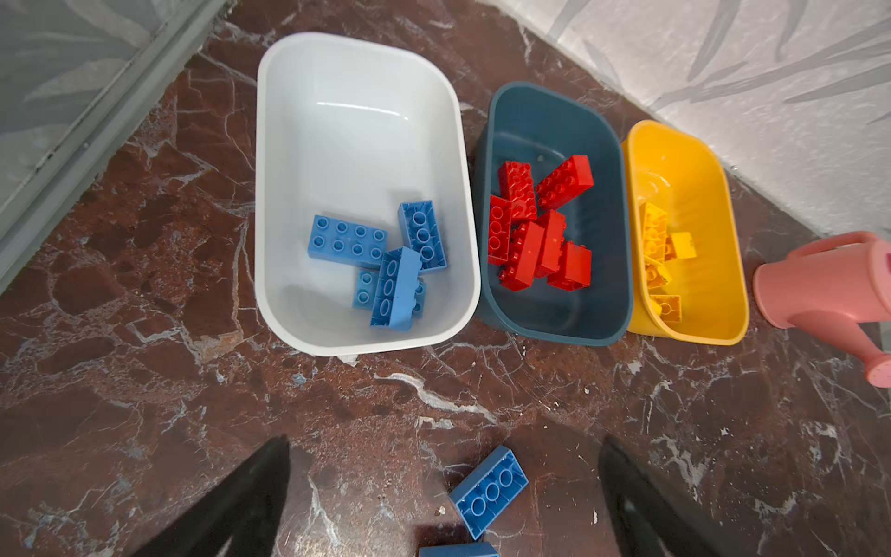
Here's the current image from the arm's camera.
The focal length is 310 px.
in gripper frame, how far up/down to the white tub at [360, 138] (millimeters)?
The TCP, moving up or down in the gripper's own frame to center on the white tub at [360, 138], needs to go 64 mm up.
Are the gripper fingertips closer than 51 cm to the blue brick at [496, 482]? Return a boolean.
true
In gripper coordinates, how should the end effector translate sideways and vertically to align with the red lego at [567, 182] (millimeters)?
Aligning the claw with the red lego at [567, 182] in gripper coordinates takes 134 mm right and 25 mm up.
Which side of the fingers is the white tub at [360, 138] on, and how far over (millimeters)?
Just about 80 mm left.
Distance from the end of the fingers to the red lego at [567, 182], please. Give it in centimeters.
Roughly 30.2 cm.
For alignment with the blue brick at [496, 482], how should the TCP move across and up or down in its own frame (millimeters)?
It's 49 mm right and 184 mm down in the gripper's frame.
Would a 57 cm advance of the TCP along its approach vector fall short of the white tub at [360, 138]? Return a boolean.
false
